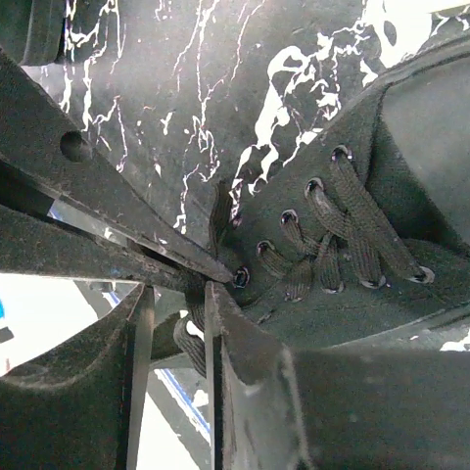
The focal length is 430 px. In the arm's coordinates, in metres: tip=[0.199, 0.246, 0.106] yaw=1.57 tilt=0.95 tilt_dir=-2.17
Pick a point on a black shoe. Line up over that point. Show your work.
Black shoe: pixel (433, 214)
Where the gripper would land: (178, 288)
Gap right in the picture: about 0.061 m
Gap up in the picture: about 0.033 m
Picture right, in the arm's axes = (cos(yaw), sin(yaw)) = (cos(1.57), sin(1.57)) = (0.001, 1.000)
Picture up, in the arm's axes = (-sin(yaw), cos(yaw)) = (-1.000, 0.001)
Move = gap right * picture right + gap up * picture up = 0.061 * (0.001, 1.000) + 0.033 * (-1.000, 0.001) = (-0.033, 0.061) m
Target = tip + move = (0.199, 0.246) + (-0.033, 0.061) = (0.166, 0.307) m
Distance to move = sqrt((-0.033)^2 + 0.061^2) = 0.069 m
Lined up before the move (within 0.02 m)? 0.069 >= 0.02, so no
